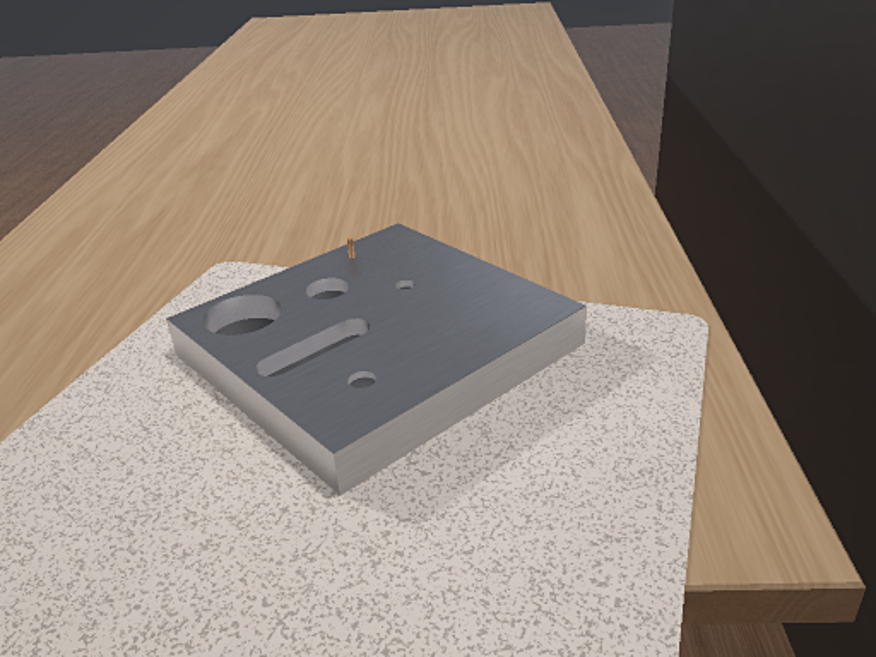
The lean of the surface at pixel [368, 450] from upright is 0 degrees.
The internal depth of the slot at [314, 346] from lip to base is 13 mm.
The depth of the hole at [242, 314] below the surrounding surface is 20 mm.
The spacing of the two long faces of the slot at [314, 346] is 23 mm.
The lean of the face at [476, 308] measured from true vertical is 90 degrees.
